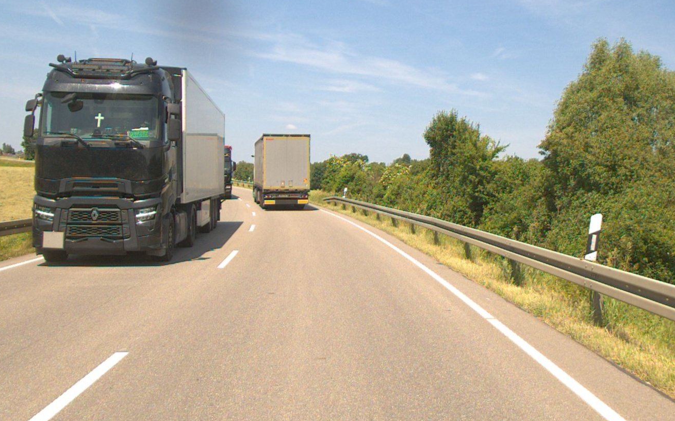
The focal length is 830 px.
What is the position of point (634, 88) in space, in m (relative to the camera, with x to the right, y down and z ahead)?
(23.77, -9.33, 66.18)

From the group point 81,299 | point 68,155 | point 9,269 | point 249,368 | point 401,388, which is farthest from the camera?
point 68,155

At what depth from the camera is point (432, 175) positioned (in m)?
43.1

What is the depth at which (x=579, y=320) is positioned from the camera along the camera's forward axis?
31.4ft

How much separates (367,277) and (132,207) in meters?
5.44

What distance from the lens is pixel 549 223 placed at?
93.5 ft

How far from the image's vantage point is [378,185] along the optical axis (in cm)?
5952

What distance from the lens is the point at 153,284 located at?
512 inches

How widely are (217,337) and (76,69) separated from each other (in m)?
10.4

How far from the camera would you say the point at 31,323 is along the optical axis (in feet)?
30.5

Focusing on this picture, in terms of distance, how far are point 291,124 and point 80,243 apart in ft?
91.2

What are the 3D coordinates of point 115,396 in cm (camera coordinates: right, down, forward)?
(-161, 129, 613)

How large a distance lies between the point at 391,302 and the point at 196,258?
7558 mm

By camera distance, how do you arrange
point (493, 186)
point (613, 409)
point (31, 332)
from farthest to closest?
1. point (493, 186)
2. point (31, 332)
3. point (613, 409)

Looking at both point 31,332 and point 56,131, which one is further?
point 56,131

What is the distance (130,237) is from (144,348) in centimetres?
914

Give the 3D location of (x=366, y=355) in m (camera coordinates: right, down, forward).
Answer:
(0.27, 1.26, 7.61)

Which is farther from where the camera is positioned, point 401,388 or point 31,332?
point 31,332

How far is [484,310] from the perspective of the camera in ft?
34.3

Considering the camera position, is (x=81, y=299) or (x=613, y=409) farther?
(x=81, y=299)

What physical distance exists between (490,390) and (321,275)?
8116 mm

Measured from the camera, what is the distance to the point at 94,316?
32.1 ft

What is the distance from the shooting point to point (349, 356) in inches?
301
